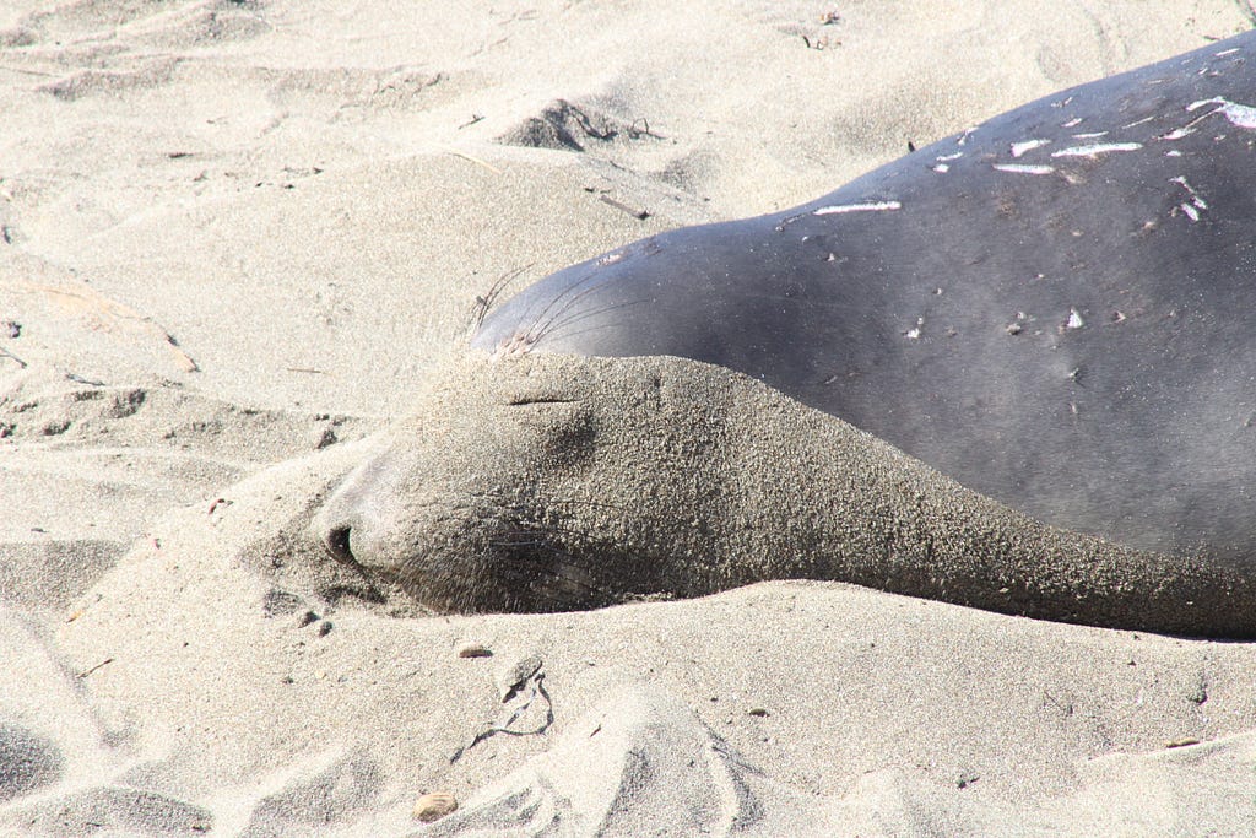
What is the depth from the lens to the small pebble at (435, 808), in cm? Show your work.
Edges: (412, 815), (455, 797)
Real size parallel to the image plane ≈ 3.1 cm
Size in the image = √((455 - 412)² + (815 - 797)²) = 47 px
Focal length ≈ 14990 px
Depth = focal length × real size / size in the image = 14990 × 3.1 / 47 = 988.7 cm
